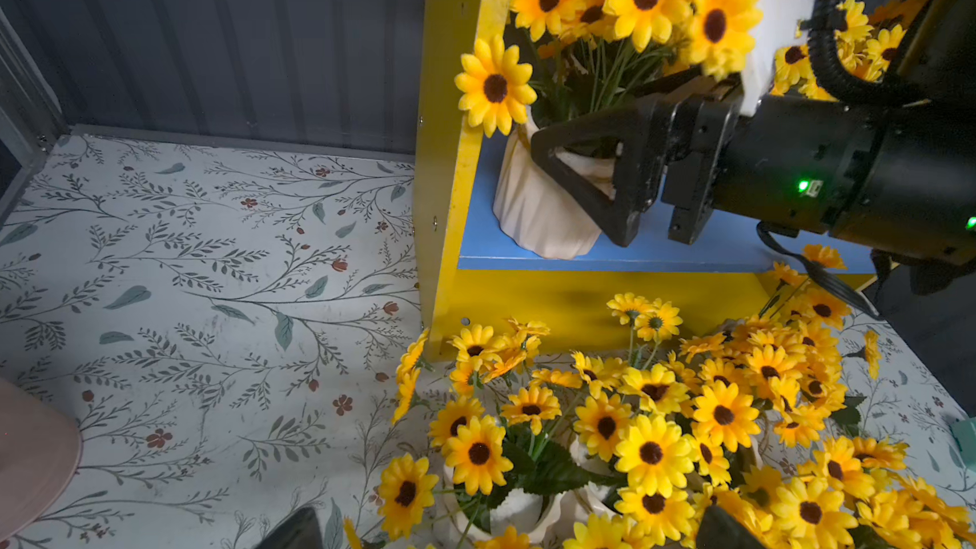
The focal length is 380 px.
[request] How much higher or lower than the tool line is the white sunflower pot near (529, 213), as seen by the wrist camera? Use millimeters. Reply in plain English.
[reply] In the gripper frame, the vertical correction needed to align with the white sunflower pot near (529, 213) is 22 mm up.
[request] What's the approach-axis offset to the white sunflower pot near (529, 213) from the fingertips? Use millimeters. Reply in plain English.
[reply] Looking down the gripper's axis, the fingertips are behind the white sunflower pot near (529, 213) by 204 mm.
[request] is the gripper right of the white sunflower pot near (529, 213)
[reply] no
